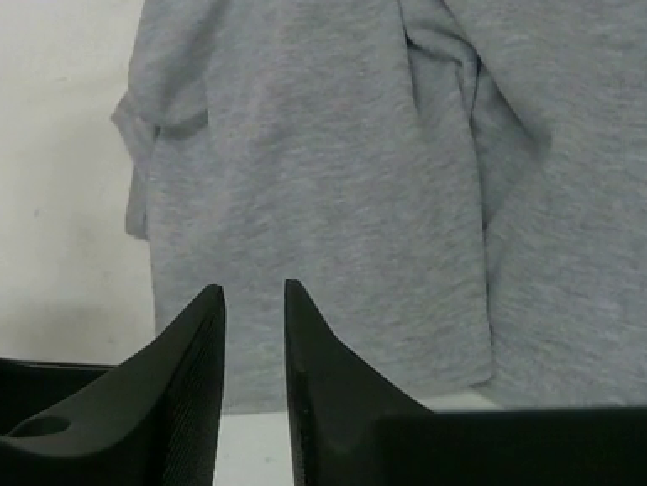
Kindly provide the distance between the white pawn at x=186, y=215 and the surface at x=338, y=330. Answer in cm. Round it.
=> Not found.
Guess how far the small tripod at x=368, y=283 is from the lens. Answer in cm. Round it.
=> Small tripod not found.
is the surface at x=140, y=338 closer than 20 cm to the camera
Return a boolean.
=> False
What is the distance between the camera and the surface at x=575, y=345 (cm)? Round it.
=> 23 cm.
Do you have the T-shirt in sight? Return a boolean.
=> True
